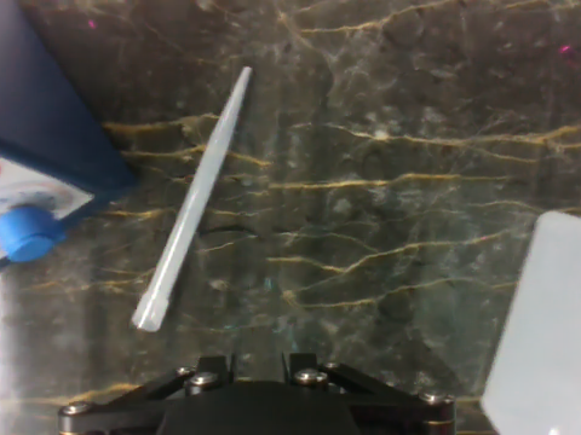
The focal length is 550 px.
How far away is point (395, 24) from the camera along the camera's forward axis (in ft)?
0.924

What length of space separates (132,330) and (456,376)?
185mm

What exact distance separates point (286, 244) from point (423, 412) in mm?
184

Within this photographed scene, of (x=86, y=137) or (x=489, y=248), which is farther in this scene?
(x=489, y=248)

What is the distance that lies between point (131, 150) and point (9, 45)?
0.077 metres

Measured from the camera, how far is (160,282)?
0.301 metres

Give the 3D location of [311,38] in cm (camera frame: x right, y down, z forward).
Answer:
(1.1, -9.2, 28.1)

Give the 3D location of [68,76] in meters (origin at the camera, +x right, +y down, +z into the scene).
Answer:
(-0.115, -0.073, 0.280)

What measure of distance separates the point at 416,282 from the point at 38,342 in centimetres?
21.5

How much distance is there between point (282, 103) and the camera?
11.28 inches

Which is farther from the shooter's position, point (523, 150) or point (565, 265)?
point (523, 150)

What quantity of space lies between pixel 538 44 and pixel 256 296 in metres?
0.198

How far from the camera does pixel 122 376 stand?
1.017ft

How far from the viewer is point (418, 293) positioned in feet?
1.006

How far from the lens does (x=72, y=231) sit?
11.59 inches

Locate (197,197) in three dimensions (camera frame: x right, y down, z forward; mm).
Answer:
(-50, -11, 294)

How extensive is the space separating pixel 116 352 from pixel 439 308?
183 millimetres

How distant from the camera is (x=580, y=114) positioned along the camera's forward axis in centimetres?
29.2

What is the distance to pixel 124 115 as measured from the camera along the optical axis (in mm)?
284

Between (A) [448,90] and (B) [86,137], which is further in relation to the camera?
(A) [448,90]

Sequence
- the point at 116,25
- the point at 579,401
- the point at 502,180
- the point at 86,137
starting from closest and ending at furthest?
the point at 579,401 → the point at 86,137 → the point at 116,25 → the point at 502,180

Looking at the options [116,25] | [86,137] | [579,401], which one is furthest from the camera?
[116,25]

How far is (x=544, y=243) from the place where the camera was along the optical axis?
29.2 cm
